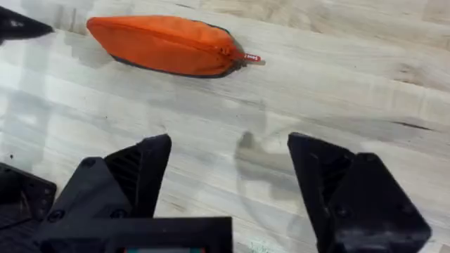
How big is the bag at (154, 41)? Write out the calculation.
Real span ≈ 24.4 cm
Edges: (89, 30), (245, 57)
Span in pixels = √((245 − 89)² + (57 − 30)²) = 158 px
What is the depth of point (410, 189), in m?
0.370
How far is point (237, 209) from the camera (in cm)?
42.1
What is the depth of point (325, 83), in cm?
39.5
